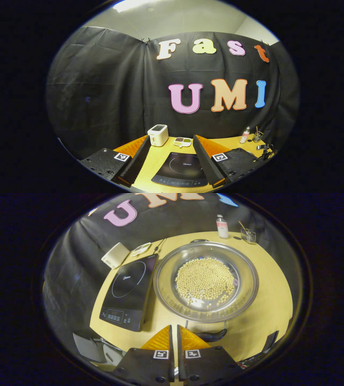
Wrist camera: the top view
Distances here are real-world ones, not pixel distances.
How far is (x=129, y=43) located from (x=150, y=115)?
108.3cm

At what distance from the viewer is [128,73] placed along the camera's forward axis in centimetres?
82.3

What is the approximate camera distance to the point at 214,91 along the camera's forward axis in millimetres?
747

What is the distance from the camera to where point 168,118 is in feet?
2.96

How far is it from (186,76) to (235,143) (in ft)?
3.03

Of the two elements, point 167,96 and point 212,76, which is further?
point 167,96

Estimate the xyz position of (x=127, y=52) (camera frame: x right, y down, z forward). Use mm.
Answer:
(-523, -610, 795)

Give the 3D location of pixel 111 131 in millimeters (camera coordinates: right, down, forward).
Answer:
(-565, 359, 587)

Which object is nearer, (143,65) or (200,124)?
(200,124)

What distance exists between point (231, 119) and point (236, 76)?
0.50m

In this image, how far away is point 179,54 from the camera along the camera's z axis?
2.830 ft

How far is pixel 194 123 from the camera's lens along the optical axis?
2.661ft

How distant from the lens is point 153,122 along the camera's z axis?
971 millimetres

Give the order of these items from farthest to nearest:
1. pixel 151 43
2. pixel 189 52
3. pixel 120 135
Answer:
pixel 151 43, pixel 189 52, pixel 120 135

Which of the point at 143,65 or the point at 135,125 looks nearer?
the point at 135,125

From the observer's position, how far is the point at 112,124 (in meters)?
0.62

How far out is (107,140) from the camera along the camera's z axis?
524 mm

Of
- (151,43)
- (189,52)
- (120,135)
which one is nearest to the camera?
(120,135)

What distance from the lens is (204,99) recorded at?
77.7cm

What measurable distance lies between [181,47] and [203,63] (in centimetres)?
35.6

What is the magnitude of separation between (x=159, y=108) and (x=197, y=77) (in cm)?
54.9

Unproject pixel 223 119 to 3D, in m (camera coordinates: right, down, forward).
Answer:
(0.515, 0.241, 0.710)

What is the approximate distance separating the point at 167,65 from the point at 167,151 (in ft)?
3.21
